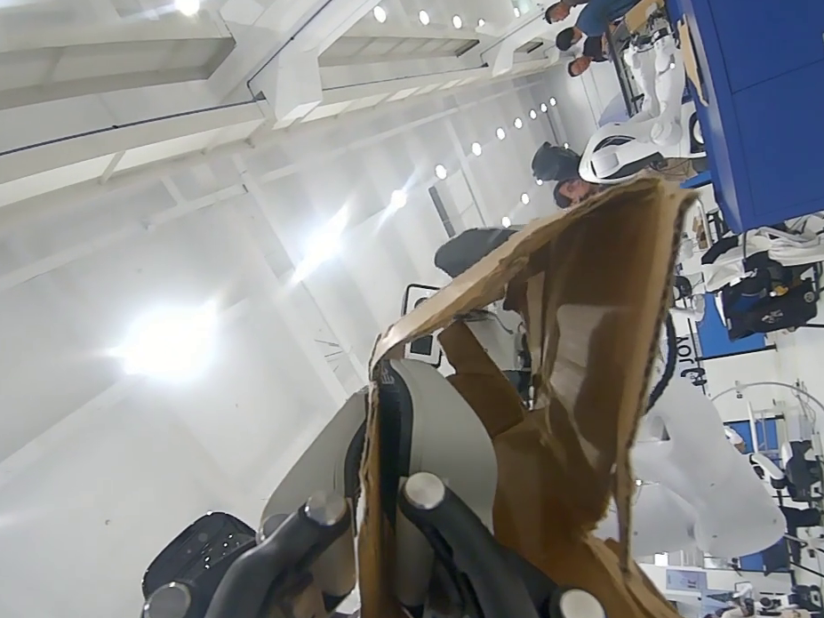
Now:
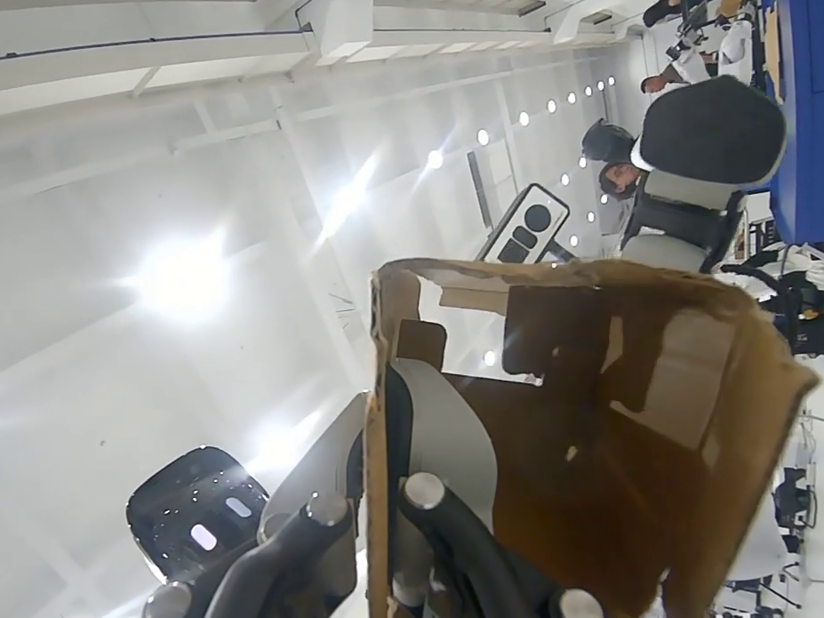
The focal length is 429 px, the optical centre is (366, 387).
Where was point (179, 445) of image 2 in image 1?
[186, 515]
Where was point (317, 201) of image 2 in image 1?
[291, 253]
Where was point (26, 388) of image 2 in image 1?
[25, 475]
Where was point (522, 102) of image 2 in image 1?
[472, 134]
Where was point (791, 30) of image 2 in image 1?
[701, 38]
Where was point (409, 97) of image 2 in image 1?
[363, 145]
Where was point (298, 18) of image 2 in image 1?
[250, 88]
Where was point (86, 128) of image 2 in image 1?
[61, 216]
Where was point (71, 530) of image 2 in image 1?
[85, 615]
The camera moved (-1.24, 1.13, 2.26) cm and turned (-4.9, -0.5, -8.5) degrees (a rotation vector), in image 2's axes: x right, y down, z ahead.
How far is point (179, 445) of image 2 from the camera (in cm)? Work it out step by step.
Same point in image 1: (186, 515)
Lens distortion: small
Corrected for the turn = (186, 515) rotated by (4.9, 0.5, 8.5) degrees = (180, 449)
Disparity in y = 449 - 445 = 4 px, too small to triangulate
Depth ≈ 369.9 cm
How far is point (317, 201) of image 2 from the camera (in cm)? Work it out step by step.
Same point in image 1: (291, 253)
Lens distortion: small
Corrected for the turn = (291, 253) rotated by (4.9, 0.5, 8.5) degrees = (317, 202)
Disparity in y = 202 - 201 = 1 px, too small to triangulate
Depth ≈ 451.7 cm
